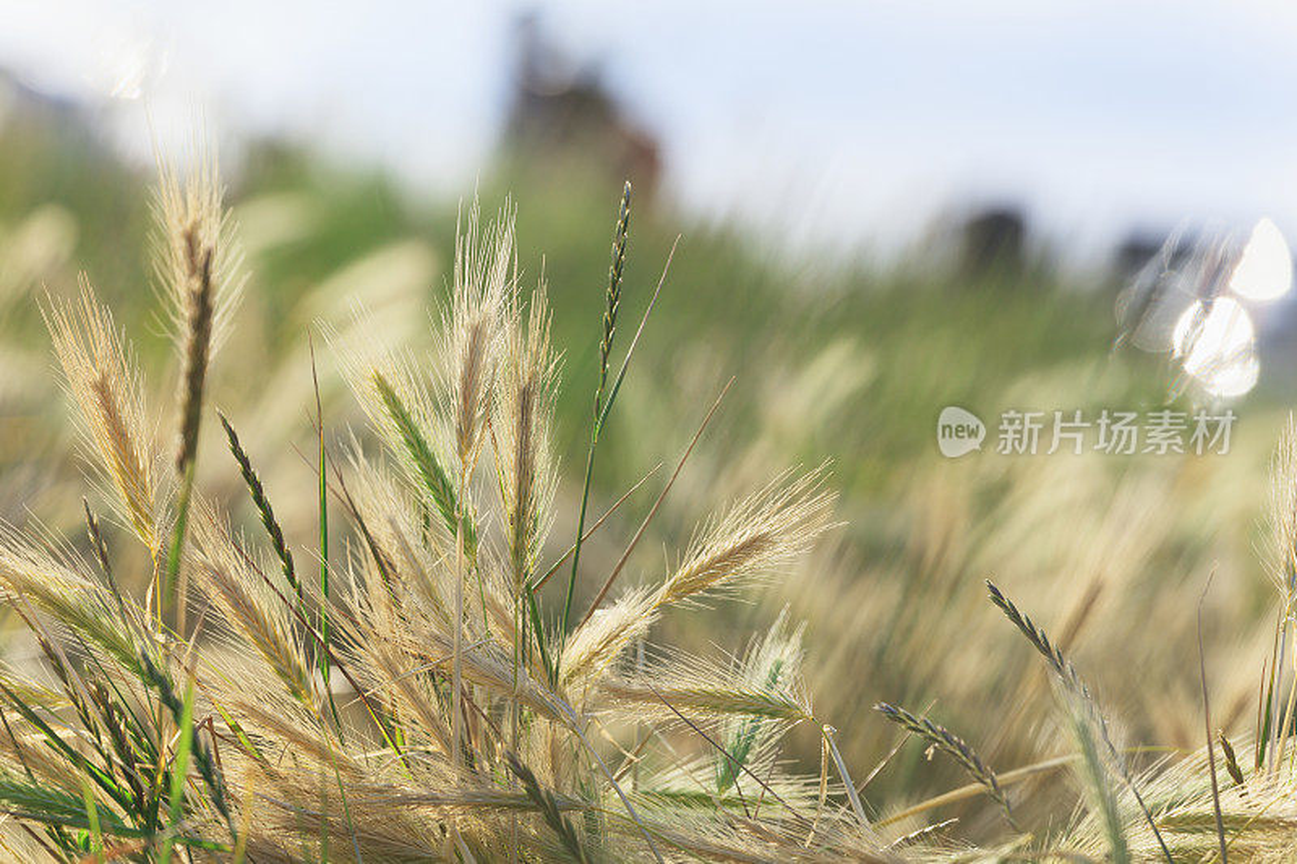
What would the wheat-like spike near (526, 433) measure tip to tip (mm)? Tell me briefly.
The actual length of the wheat-like spike near (526, 433) is close to 87 mm.
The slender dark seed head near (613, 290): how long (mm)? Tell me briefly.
End to end, the slender dark seed head near (613, 290) spans about 69 mm.
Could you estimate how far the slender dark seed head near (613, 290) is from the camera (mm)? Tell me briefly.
The camera is separated from the slender dark seed head near (613, 290) by 372 mm.
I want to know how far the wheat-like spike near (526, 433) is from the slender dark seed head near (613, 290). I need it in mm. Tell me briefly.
The wheat-like spike near (526, 433) and the slender dark seed head near (613, 290) are 49 mm apart.
